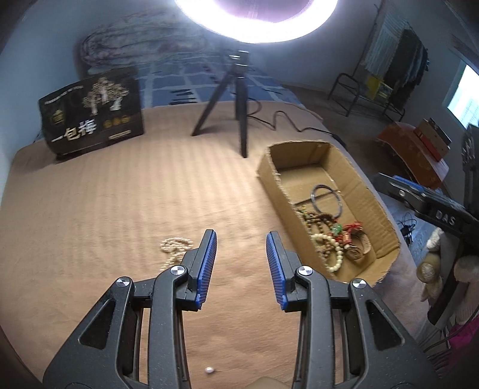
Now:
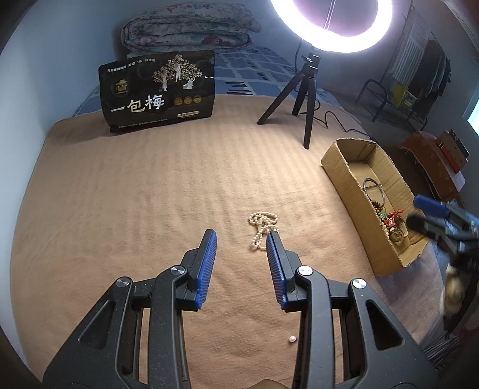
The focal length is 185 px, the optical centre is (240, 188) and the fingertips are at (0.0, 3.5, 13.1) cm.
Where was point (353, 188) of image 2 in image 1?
[284, 204]
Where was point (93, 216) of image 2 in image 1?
[42, 242]
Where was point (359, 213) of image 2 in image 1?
[295, 233]
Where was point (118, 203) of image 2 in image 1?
[58, 230]
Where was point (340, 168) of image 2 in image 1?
[271, 181]
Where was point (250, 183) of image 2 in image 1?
[167, 206]
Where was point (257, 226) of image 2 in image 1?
[168, 254]
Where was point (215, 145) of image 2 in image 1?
[140, 166]
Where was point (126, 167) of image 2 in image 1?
[65, 194]
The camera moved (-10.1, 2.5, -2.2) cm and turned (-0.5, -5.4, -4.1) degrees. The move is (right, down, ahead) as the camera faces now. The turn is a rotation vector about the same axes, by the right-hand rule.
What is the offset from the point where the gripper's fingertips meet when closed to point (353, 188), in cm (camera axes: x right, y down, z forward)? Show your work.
Same point in image 1: (284, 204)
Lens distortion: too large to triangulate
Estimated depth: about 25.7 cm
Right of the camera: about 18.3 cm
Down from the camera: about -0.1 cm
From the fingertips = (right, down, depth) - fingertips = (18.3, -0.1, 25.7) - (0.0, 3.5, 13.1) = (18.3, -3.6, 12.6) cm
Between the fingers? no
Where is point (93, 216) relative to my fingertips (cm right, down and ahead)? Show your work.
Same point in image 1: (42, 242)
Lens distortion: too large to triangulate
Estimated depth: about 21.1 cm
Right of the camera: about -22.1 cm
Down from the camera: about 4.1 cm
From the fingertips = (right, down, depth) - fingertips = (-22.1, 4.1, 21.1) - (0.0, 3.5, 13.1) = (-22.1, 0.6, 8.0) cm
Between the fingers? no
